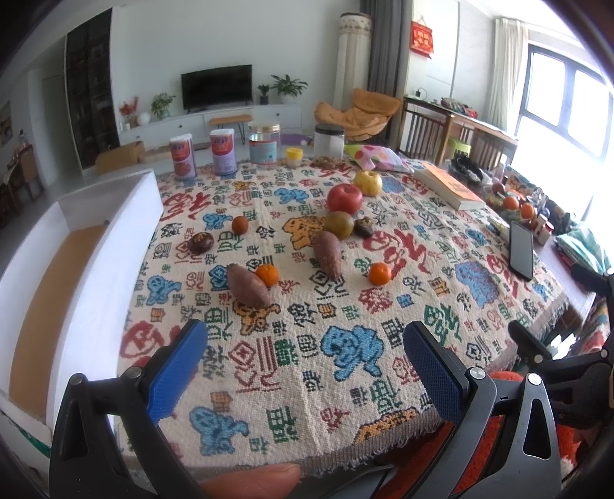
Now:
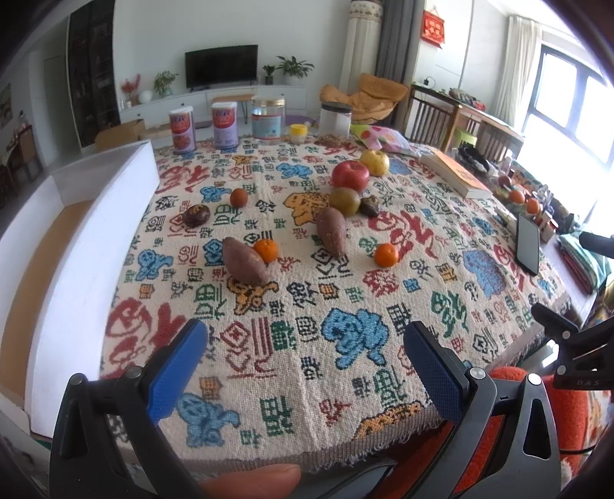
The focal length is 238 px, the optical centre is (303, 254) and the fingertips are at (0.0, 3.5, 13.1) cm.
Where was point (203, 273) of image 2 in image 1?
[210, 297]
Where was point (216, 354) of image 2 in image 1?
[225, 371]
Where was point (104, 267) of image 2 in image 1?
[116, 291]
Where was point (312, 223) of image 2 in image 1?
[309, 247]
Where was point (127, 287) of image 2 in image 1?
[139, 311]
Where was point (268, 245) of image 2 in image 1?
[268, 270]
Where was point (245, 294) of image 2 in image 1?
[250, 316]
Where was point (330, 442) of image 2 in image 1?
[332, 447]
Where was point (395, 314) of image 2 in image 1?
[389, 329]
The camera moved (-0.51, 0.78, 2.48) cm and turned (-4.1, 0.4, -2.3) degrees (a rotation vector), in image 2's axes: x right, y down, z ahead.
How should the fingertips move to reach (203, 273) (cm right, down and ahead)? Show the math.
In image 1: (210, 297)
Lens distortion: small
With the camera's turn undone = (210, 297) rotated by (4.1, -0.4, 2.3) degrees = (208, 276)
Shift in x = 208 - 203 = 5 px, too small to triangulate
Estimated depth ≈ 28.0 cm
Right of the camera ≈ -12.7 cm
Down from the camera ≈ 2.4 cm
From the fingertips = (right, down, depth) - fingertips = (-12.7, 2.4, 28.0) - (0.0, 3.5, 13.1) = (-12.7, -1.1, 14.9) cm
Between the fingers? no
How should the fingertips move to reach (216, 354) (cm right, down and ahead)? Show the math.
In image 1: (225, 371)
Lens distortion: too large to triangulate
Estimated depth ≈ 21.2 cm
Right of the camera ≈ -8.8 cm
Down from the camera ≈ 10.0 cm
From the fingertips = (right, down, depth) - fingertips = (-8.8, 10.0, 21.2) - (0.0, 3.5, 13.1) = (-8.8, 6.5, 8.1) cm
Between the fingers? no
